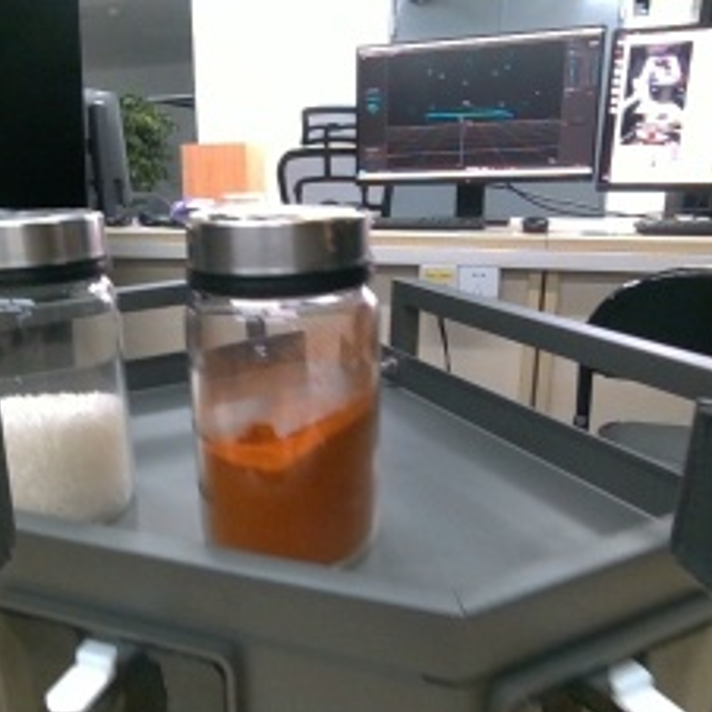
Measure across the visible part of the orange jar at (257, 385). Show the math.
True size ≈ 6.0 cm
Opposite edges: (190, 385), (379, 385)
Size in the image = 379 − 190 = 189 px
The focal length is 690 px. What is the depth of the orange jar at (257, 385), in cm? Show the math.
Distance = focal length × true size / size in the image = 690 × 6.0 / 189 = 21.9 cm
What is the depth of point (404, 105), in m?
1.82
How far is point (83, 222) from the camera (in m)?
0.24
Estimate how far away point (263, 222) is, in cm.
19.4
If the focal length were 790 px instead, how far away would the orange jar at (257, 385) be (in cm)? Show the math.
Distance = focal length × true size / size in the image = 790 × 6.0 / 189 = 25.1 cm
